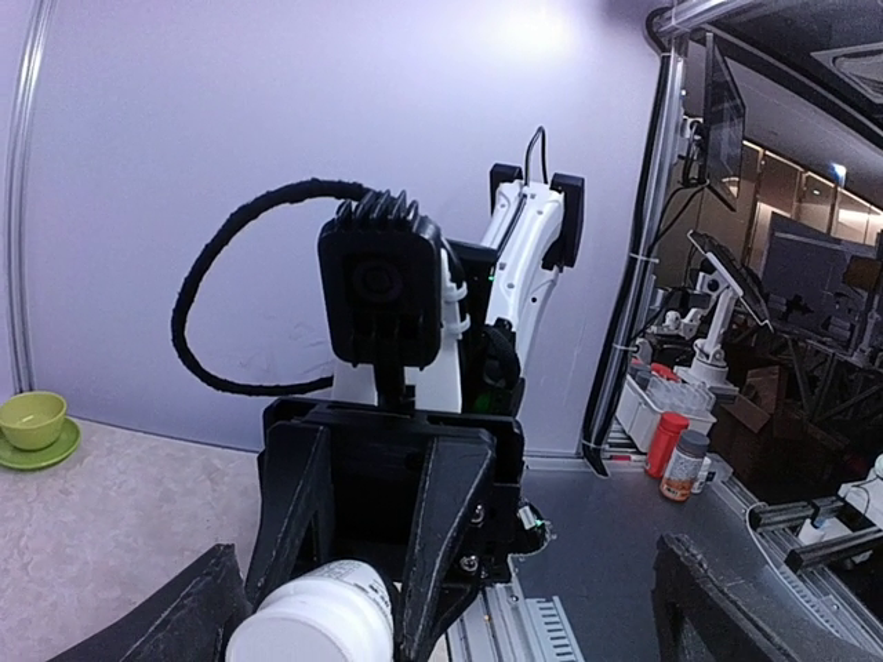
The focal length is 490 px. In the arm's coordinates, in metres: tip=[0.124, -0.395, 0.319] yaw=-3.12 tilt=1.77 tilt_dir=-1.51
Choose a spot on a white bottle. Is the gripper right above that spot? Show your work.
White bottle: at (329, 614)
Spot straight below the gripper: (434, 642)
Offset right in the picture ≈ -0.023 m
Offset up in the picture ≈ -0.012 m, ignoring height (the point only appears above the landing spot because of the viewpoint)
Picture right, in the arm's axes = (cos(yaw), sin(yaw)) = (cos(-3.12), sin(-3.12)) = (-1.000, -0.022)
Picture up, in the arm's axes = (-sin(yaw), cos(yaw)) = (0.022, -1.000)
Move = offset right × picture right + offset up × picture up = -0.023 × (-1.000, -0.022) + (-0.012) × (0.022, -1.000) = (0.023, 0.013) m
Target = tip + move = (0.124, -0.395) + (0.023, 0.013) = (0.147, -0.382) m
Length of the move = √(0.023² + 0.013²) = 0.026 m
Lined up (within 0.02 m)? 0.026 ≥ 0.02, so no
